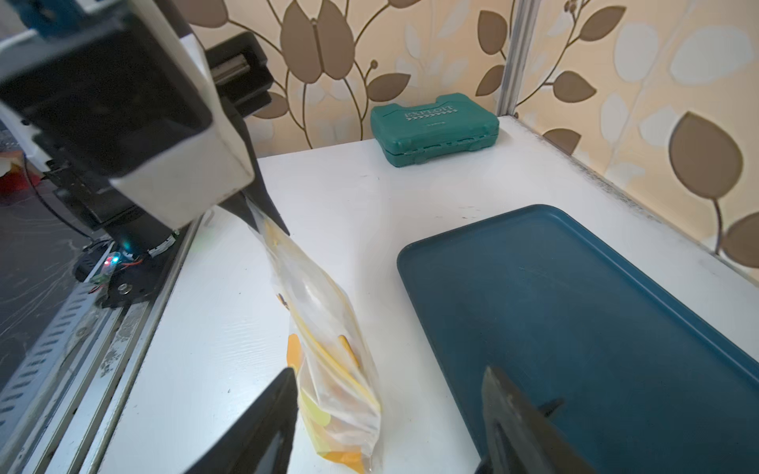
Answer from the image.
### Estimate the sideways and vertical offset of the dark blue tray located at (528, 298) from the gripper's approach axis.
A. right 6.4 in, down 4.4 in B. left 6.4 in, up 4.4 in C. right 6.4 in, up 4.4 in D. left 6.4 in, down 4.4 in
A

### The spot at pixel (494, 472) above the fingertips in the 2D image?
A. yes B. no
B

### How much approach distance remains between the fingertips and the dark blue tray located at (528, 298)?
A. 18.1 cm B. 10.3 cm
A

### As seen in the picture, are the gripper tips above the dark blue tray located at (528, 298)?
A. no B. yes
A

